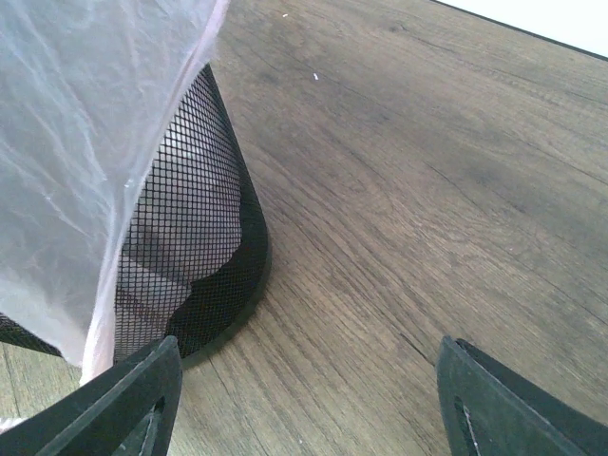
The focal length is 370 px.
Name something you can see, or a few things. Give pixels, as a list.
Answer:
- small round mesh bin (195, 238)

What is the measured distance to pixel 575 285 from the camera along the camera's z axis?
0.27 metres

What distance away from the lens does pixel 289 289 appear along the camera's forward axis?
0.31 meters

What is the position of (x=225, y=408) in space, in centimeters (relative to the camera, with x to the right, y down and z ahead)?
(-5.4, 12.7, 26.0)

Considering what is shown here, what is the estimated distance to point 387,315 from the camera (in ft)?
0.93

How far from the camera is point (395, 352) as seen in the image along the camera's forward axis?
265 millimetres

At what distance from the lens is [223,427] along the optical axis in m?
0.25

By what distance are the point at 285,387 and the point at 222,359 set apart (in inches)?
2.09

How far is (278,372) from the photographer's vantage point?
269 mm

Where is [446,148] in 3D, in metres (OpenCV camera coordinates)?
(0.145, -0.080, 0.372)

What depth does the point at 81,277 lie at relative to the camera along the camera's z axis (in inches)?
6.04

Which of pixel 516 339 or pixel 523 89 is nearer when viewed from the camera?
pixel 516 339

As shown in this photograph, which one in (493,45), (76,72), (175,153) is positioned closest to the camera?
(76,72)

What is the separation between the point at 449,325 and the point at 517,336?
0.149 ft

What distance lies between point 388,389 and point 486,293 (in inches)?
4.17

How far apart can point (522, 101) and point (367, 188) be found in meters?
0.20

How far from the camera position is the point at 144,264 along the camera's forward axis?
0.684 ft
